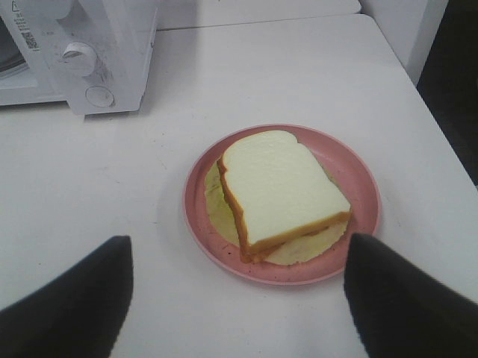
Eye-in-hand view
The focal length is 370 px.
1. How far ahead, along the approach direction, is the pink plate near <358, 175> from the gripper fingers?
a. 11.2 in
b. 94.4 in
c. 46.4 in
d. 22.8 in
a. 11.2 in
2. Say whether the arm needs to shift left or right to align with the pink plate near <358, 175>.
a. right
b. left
a. right
